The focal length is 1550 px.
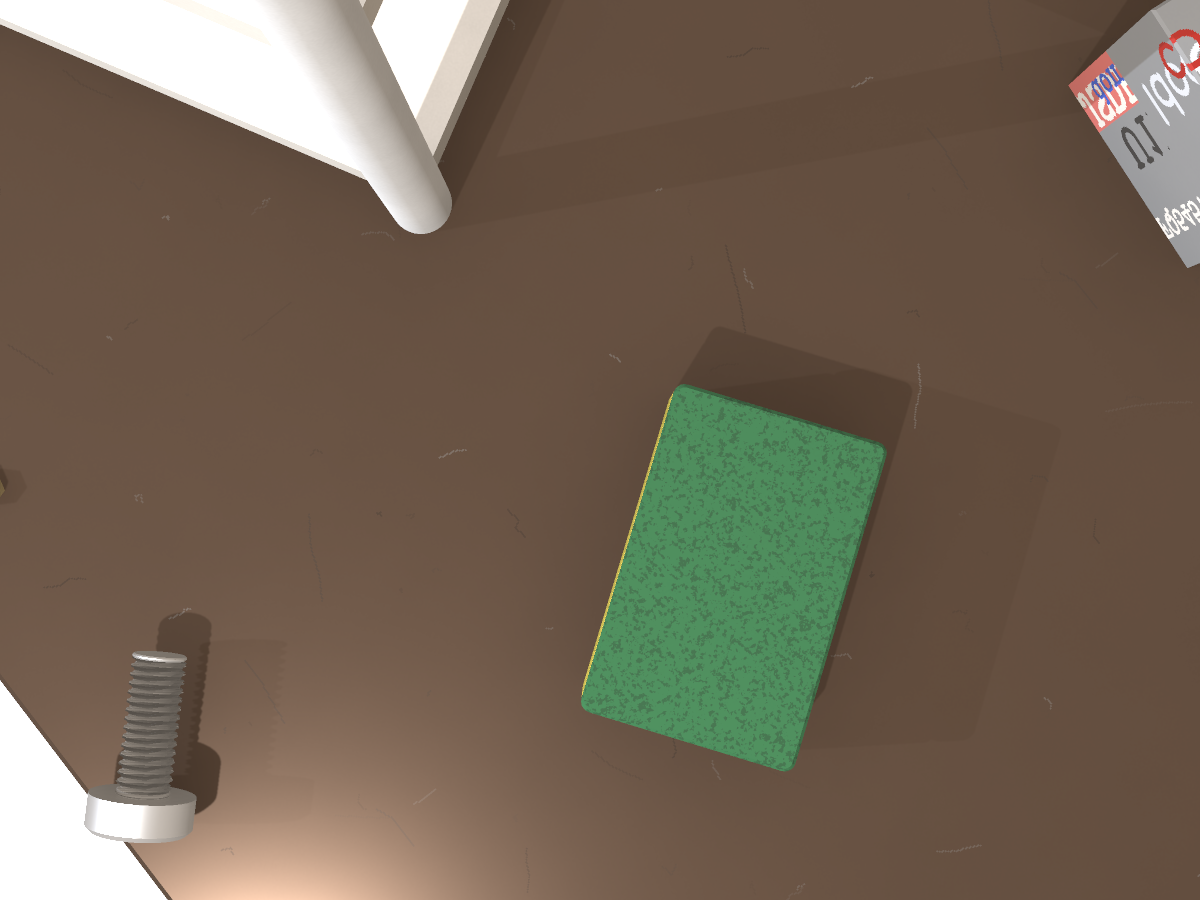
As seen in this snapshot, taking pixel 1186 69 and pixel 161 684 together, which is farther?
pixel 161 684

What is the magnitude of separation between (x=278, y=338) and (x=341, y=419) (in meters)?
0.03

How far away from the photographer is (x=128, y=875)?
1.08 meters

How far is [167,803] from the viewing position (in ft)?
1.45

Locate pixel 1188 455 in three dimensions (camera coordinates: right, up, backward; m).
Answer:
(0.177, -0.002, -0.469)

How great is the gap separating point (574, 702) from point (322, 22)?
24.8cm

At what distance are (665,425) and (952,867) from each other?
0.16 m

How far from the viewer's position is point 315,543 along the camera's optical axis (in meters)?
0.47

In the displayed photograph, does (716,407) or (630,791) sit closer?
(716,407)

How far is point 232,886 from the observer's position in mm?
464

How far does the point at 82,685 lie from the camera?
466 mm

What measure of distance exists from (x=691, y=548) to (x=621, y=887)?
11.0 centimetres

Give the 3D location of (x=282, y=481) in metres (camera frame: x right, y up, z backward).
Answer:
(-0.096, -0.009, -0.469)

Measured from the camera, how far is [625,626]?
0.43m

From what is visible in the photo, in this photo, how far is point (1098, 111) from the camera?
464 mm

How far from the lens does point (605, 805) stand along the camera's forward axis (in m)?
0.47

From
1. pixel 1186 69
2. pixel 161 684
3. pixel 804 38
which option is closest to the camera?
pixel 1186 69
